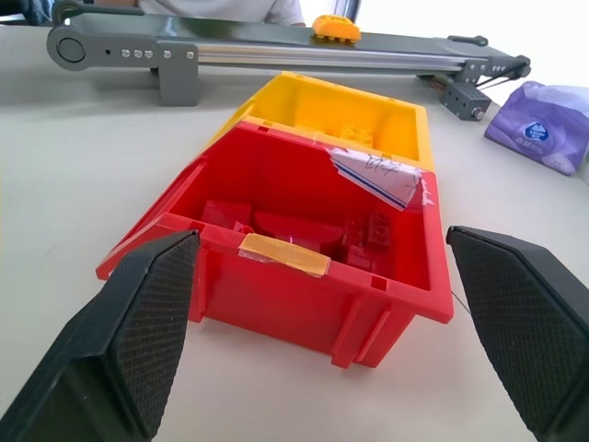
How far away does the surface at 57,39 sit from the point where this was shot? Report lengths in centimetres. Digits only.
Answer: 33.6
i need the depth for the surface at 558,367
Report lengths in centimetres. Digits only.
Answer: 6.2
Tell me the distance from the viewpoint to the surface at 511,257. Report lengths in centimetres. Digits only.
Answer: 7.5
Need depth of the surface at 306,94 from the camera. Report lengths in centimetres. Digits only.
Answer: 34.4
Is the surface at 92,40 nearer to the point the photo was taken from than the surface at 211,152?
Answer: No.
I'm checking: the surface at 387,332 further than 11 cm from the camera?
Answer: Yes.
What is the Euclidean distance between the surface at 558,367 and the surface at 306,94? Report lengths in centimetres. Digits only.
Answer: 31.8
